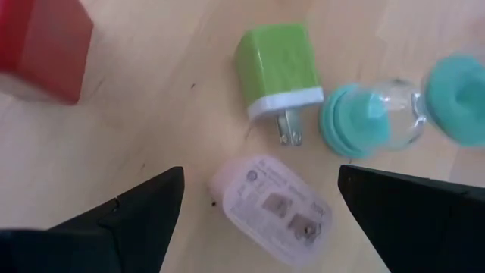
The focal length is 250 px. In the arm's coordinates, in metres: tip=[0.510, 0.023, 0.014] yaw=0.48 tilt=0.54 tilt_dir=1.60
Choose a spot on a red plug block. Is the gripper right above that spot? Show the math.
Red plug block: at (46, 26)
Going straight down, the gripper lands at: (265, 177)
Offset right in the picture ≈ -0.082 m
Offset up in the picture ≈ 0.052 m
Picture right, in the arm's axes = (cos(yaw), sin(yaw)) = (cos(0.48), sin(0.48)) = (0.887, 0.462)
Picture up, in the arm's axes = (-sin(yaw), cos(yaw)) = (-0.462, 0.887)
Move = offset right * picture right + offset up * picture up = -0.082 * (0.887, 0.462) + 0.052 * (-0.462, 0.887) = (-0.097, 0.008) m
Target = tip + move = (0.510, 0.023) + (-0.097, 0.008) = (0.413, 0.031) m
Length of the move = sqrt((-0.097)^2 + 0.008^2) = 0.097 m
Lined up (within 0.02 m)? 0.097 >= 0.02, so no
